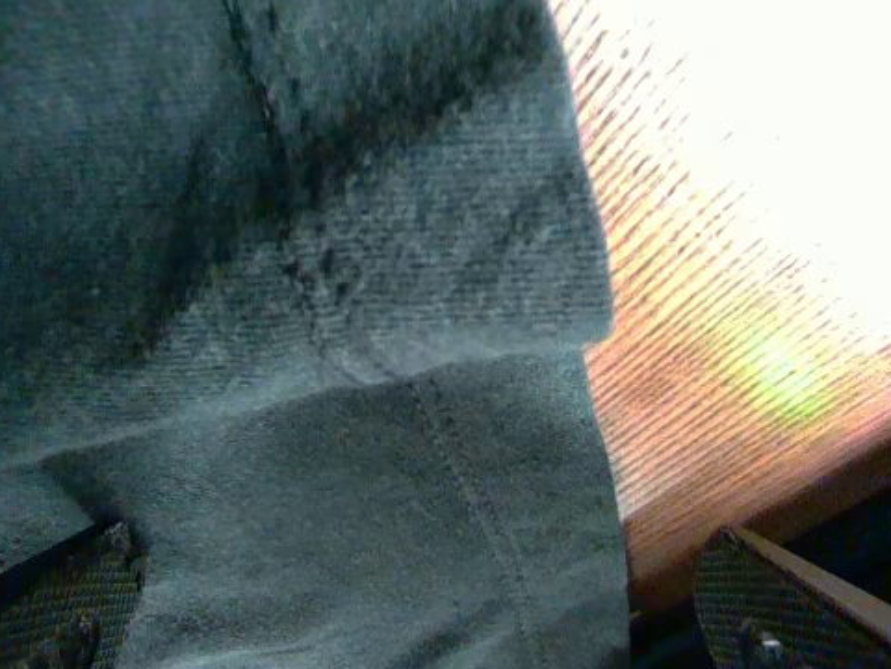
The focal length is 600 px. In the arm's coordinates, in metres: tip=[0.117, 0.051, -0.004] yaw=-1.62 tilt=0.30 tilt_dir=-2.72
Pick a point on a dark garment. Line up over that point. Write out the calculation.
Dark garment: at (305, 184)
Going straight down, the gripper lands at: (410, 512)
Offset right in the picture ~ -0.010 m
Offset up in the picture ~ 0.062 m
Picture right, in the arm's axes = (cos(yaw), sin(yaw)) = (cos(-1.62), sin(-1.62)) = (-0.049, -0.999)
Picture up, in the arm's axes = (-sin(yaw), cos(yaw)) = (0.999, -0.049)
Move = offset right * picture right + offset up * picture up = -0.010 * (-0.049, -0.999) + 0.062 * (0.999, -0.049) = (0.062, 0.007) m
New position = tip + move = (0.117, 0.051) + (0.062, 0.007) = (0.179, 0.058) m
Length of the move = sqrt(0.062**2 + 0.007**2) = 0.062 m
Lined up before the move (within 0.02 m)? 0.062 >= 0.02, so no
